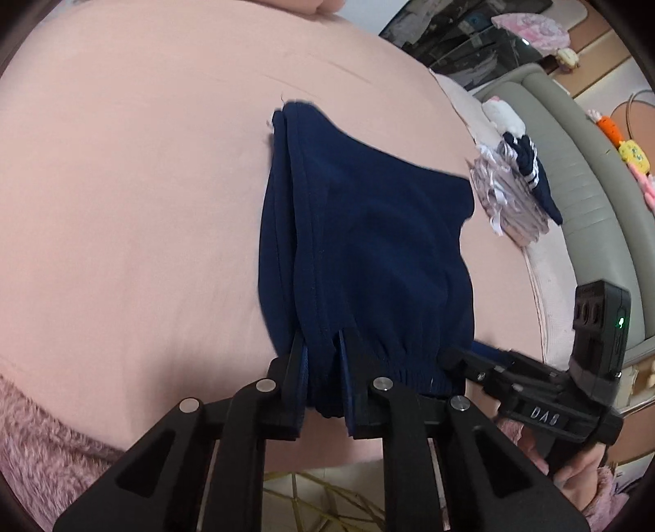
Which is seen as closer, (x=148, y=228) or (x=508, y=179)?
(x=148, y=228)

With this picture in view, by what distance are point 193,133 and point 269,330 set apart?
16.9cm

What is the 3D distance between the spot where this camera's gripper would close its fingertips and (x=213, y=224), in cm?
9.8

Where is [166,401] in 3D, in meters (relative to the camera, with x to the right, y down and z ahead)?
(-0.086, 0.071, 0.105)

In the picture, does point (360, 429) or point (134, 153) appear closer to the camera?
point (360, 429)

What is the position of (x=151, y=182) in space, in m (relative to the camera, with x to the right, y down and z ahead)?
(-0.119, -0.062, 0.139)

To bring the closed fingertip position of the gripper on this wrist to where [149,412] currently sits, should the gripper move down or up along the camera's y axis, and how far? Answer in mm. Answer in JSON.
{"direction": "down", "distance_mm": 43}

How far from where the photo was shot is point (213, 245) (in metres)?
0.15

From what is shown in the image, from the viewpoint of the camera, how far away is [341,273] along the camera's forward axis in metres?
0.17

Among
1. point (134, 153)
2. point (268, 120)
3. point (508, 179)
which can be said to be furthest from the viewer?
point (508, 179)

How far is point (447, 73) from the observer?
4.703 ft

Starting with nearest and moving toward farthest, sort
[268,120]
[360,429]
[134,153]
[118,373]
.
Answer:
[360,429] → [118,373] → [134,153] → [268,120]

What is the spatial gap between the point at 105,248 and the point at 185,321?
0.07 m

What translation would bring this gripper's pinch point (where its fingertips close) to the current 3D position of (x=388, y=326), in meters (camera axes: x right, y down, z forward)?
(0.045, 0.002, 0.032)

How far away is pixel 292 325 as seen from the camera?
145mm

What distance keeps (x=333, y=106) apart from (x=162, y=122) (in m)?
0.21

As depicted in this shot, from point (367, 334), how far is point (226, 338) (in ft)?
0.29

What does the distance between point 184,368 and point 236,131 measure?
189mm

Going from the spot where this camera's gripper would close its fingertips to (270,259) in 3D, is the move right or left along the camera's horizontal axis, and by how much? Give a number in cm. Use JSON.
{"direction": "left", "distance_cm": 3.3}

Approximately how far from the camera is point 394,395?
0.233 ft

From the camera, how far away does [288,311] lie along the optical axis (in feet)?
0.49

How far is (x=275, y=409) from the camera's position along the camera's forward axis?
7.1 centimetres

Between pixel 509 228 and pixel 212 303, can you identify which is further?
pixel 509 228

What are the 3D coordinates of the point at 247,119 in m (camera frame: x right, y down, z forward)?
(-0.069, -0.143, 0.199)

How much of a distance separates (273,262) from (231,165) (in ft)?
0.28

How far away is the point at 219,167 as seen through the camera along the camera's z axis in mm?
167

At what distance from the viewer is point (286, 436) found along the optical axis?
67 millimetres
